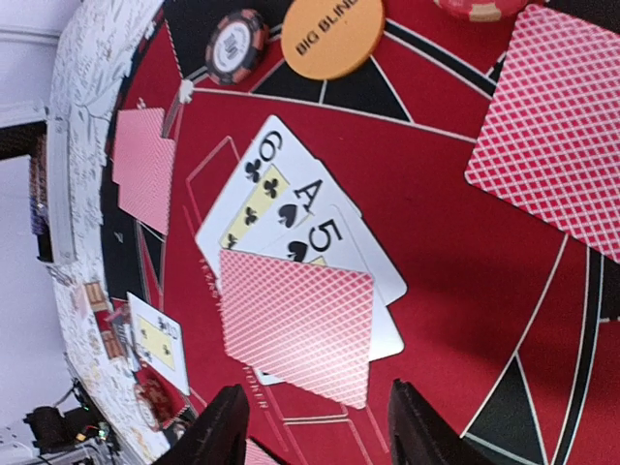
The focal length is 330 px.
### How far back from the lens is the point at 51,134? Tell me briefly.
The depth of the point at 51,134 is 34.7 centimetres.

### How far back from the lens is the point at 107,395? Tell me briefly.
The depth of the point at 107,395 is 39.9 centimetres.

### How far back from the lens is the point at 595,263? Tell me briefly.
The depth of the point at 595,263 is 7.5 centimetres.

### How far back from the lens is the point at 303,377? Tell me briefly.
The depth of the point at 303,377 is 14.7 centimetres.

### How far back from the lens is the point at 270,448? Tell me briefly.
The depth of the point at 270,448 is 17.0 centimetres.

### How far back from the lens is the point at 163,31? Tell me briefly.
The depth of the point at 163,31 is 19.6 centimetres.

